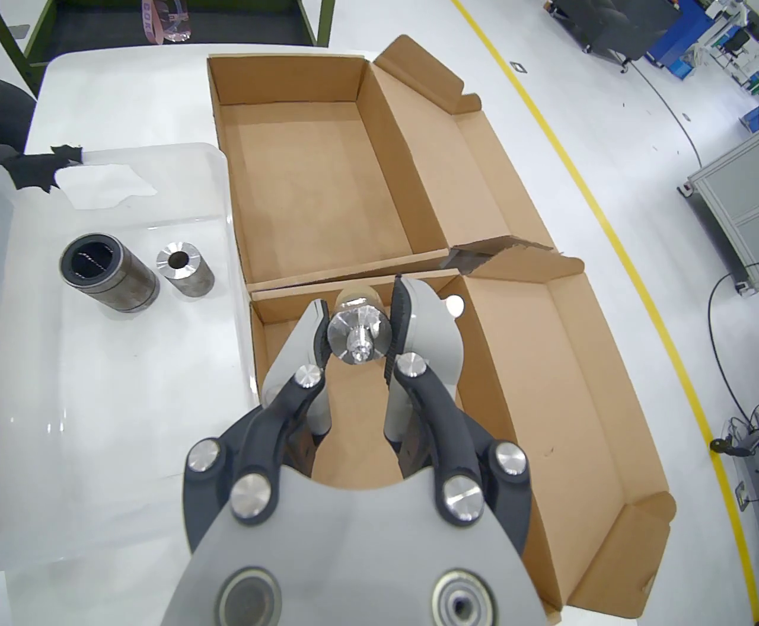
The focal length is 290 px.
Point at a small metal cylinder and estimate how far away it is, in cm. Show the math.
Position in the image: (185, 270)
Edge pixels: (165, 247), (209, 291)
Size in the image = √((209 - 165)² + (291 - 247)²) = 62 px
Actual size ≈ 5.8 cm
Distance from the camera = focal length · actual size / size in the image = 290 · 5.8 / 62 = 27.1 cm
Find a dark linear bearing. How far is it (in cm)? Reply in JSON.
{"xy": [109, 273], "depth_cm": 22.3}
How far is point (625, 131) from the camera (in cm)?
198.8
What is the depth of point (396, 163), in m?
0.37
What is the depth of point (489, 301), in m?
0.31
